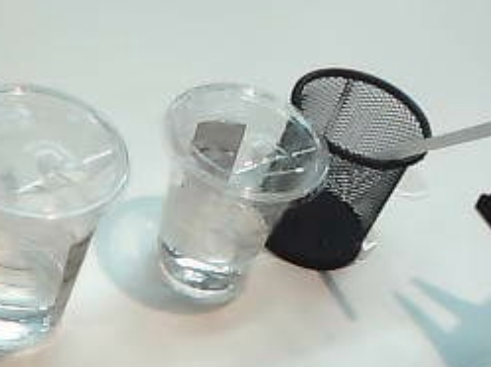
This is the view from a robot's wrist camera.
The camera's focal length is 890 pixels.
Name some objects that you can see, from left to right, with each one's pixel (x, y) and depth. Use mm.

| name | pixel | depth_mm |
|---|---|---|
| clear plastic cup | [243, 156] | 493 |
| black mesh pen holder | [357, 115] | 579 |

